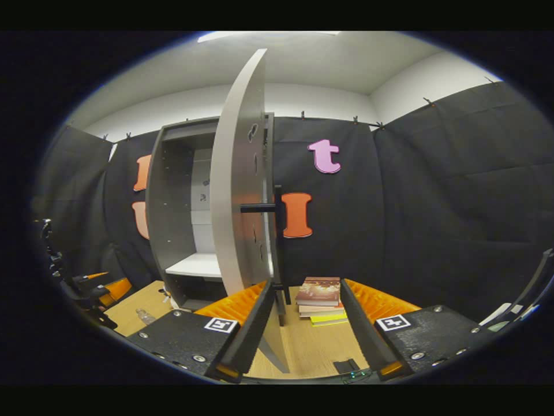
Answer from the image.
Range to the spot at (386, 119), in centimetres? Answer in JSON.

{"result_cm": 162}

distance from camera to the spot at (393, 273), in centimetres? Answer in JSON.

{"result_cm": 97}

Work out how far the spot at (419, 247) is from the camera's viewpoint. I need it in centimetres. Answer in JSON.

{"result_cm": 81}

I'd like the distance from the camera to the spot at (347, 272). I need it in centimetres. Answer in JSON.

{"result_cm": 106}

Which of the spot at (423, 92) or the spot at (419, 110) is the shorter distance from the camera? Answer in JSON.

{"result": "spot at (419, 110)"}

